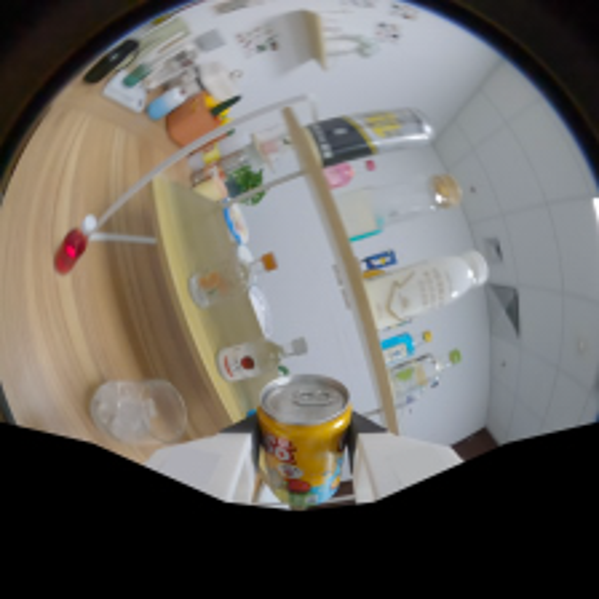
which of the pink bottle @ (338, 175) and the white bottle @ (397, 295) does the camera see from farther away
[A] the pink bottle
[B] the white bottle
A
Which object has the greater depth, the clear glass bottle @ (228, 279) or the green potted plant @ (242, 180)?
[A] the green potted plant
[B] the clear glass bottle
A
